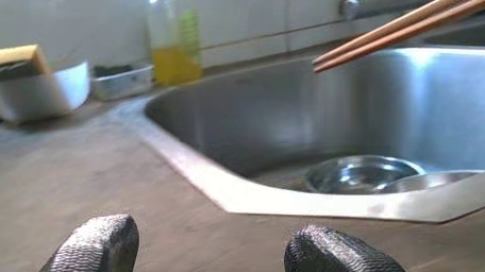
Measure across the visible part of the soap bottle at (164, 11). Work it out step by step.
Actual span ≈ 6.4 cm
Endpoints: (147, 13), (194, 8)
Apparent span = √((194 − 147)² + (13 − 8)²) = 47 px
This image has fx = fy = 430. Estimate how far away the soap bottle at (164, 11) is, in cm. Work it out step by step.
Depth = focal length × actual span ÷ apparent span = 430 × 6.4 ÷ 47 = 58.6 cm
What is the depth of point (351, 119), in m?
0.680
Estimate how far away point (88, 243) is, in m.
0.079
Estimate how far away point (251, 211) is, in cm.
22.9
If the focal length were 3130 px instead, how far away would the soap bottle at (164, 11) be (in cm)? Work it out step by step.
Depth = focal length × actual span ÷ apparent span = 3130 × 6.4 ÷ 47 = 426.2 cm
